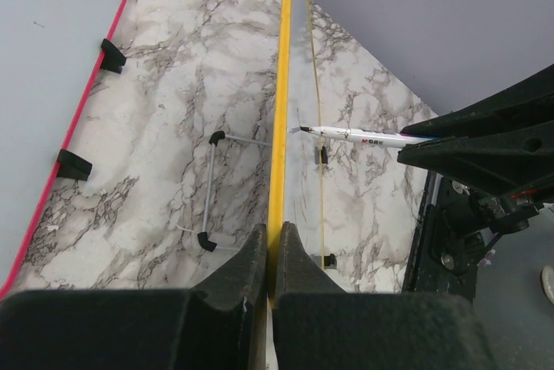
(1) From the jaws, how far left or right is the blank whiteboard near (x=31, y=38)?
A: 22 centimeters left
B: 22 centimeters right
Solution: A
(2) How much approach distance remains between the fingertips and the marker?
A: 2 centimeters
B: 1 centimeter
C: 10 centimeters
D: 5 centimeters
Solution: C
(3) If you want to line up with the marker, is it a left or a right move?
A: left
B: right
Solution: B
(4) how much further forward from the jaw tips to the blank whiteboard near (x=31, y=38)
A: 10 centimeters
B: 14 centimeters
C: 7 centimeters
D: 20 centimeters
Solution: D
